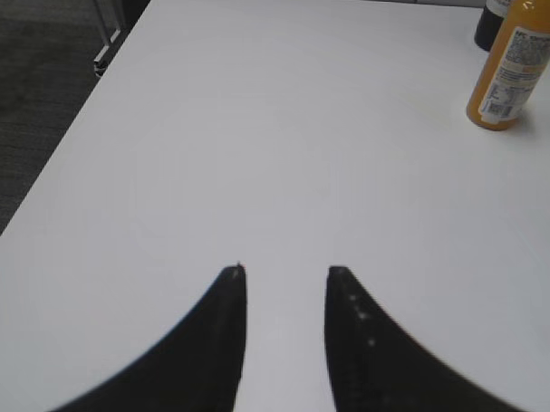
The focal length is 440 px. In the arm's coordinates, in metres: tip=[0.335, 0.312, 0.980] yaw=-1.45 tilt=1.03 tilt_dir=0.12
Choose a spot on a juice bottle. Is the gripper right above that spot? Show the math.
Juice bottle: at (516, 61)
Spot straight below the gripper: below the image
Gap right in the image ≈ 0.219 m
Gap up in the image ≈ 0.302 m
Image right, in the arm's axes = (cos(yaw), sin(yaw)) = (cos(-1.45), sin(-1.45)) = (0.121, -0.993)
Image up, in the arm's axes = (-sin(yaw), cos(yaw)) = (0.993, 0.121)
Move = gap right × image right + gap up × image up = 0.219 × (0.121, -0.993) + 0.302 × (0.993, 0.121) = (0.326, -0.181) m
Target = tip + move = (0.335, 0.312) + (0.326, -0.181) = (0.661, 0.131) m
Distance to move = √(0.326² + (-0.181)²) = 0.373 m
Lined up (within 0.02 m)? 0.373 ≥ 0.02, so no
